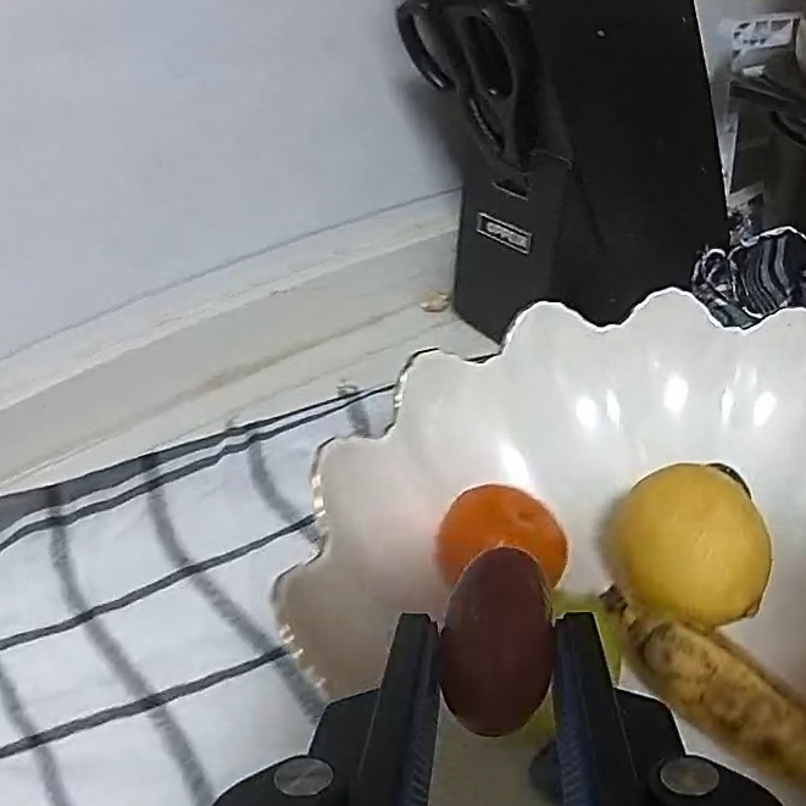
**Question:** Which way would you flick the small round yellow fruit at pixel (x=688, y=544), left or right from the camera's view, to widen its gap to the small dark red fruit at pixel (x=499, y=643)?
**Answer:** right

**Question:** The gripper is over the small round yellow fruit at pixel (x=688, y=544) and must go to the small dark red fruit at pixel (x=499, y=643). Which way across the image should it move, left or right?
**Answer:** left

